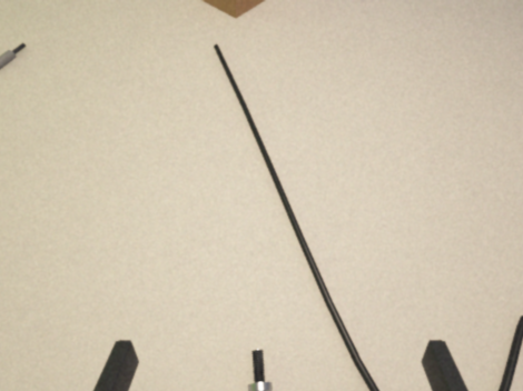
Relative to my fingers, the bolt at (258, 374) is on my left.
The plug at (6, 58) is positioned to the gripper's left.
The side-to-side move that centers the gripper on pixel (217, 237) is 4.8 centimeters to the left.
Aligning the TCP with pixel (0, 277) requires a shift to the left.
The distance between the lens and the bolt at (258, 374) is 21.7 centimeters.
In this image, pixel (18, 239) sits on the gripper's left.
